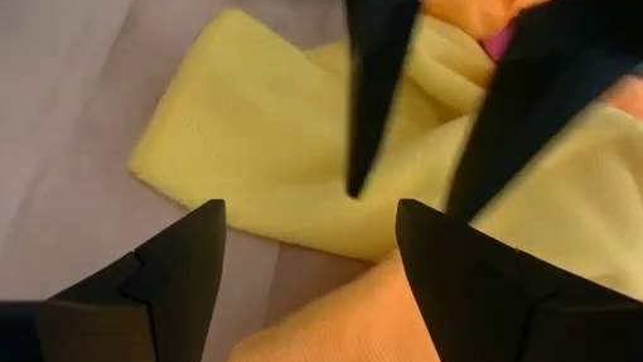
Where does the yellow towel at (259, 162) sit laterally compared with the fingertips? 0.8 inches to the left.
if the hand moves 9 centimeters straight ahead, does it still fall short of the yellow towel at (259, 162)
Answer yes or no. no
